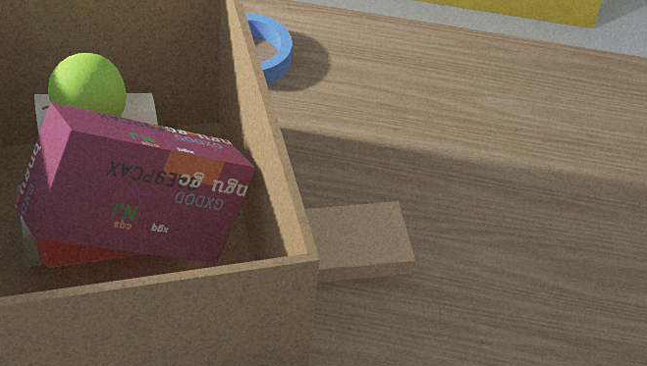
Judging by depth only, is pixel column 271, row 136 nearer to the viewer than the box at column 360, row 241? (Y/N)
Y
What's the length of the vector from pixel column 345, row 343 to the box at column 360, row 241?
around 10.9 centimeters
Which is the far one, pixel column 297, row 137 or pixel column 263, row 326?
pixel column 297, row 137
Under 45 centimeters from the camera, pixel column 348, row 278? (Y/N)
N
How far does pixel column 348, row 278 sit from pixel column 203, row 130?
around 24.5 centimeters
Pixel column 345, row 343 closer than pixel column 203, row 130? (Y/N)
Y
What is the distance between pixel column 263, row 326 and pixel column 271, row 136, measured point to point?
around 15.5 centimeters
